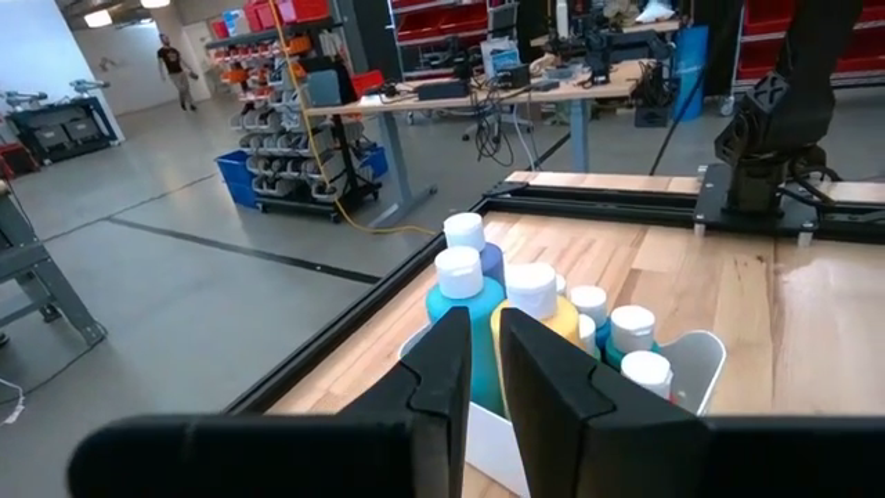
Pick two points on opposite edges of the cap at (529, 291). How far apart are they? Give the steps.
Real span ≈ 2.4 cm
Endpoints: (507, 293), (554, 289)
Apparent span = √((554 - 507)² + (293 - 289)²) = 47 px
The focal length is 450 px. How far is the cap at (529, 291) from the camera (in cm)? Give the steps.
Distance from the camera = focal length · real span / apparent span = 450 · 2.4 / 47 = 23.0 cm
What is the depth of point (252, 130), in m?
3.113
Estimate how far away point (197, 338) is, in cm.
210.3
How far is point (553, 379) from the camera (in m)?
0.069
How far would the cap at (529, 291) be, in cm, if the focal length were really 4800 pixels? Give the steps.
Distance from the camera = focal length · real span / apparent span = 4800 · 2.4 / 47 = 245.1 cm
